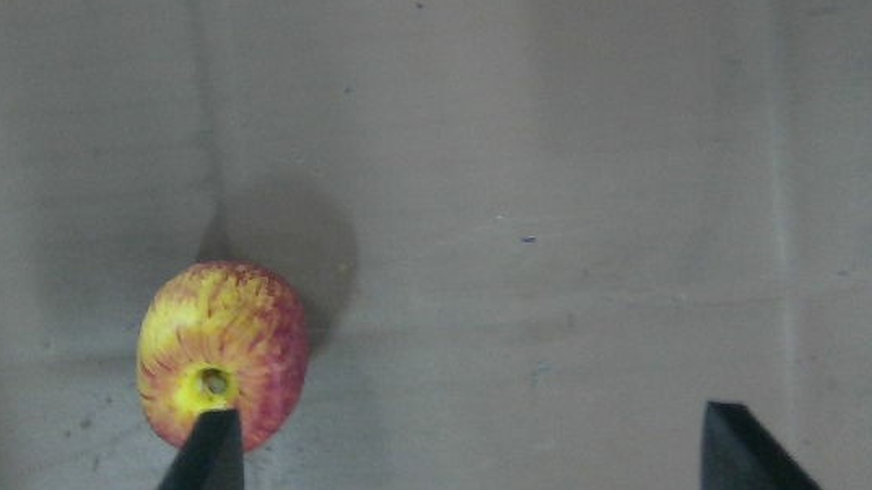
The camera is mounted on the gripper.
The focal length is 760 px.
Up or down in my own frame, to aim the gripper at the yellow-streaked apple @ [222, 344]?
down
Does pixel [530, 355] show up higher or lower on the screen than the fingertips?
higher
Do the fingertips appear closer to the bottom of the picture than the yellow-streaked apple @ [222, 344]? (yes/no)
yes
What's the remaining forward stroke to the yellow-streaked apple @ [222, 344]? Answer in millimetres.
114
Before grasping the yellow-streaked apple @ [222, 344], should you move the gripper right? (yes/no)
no
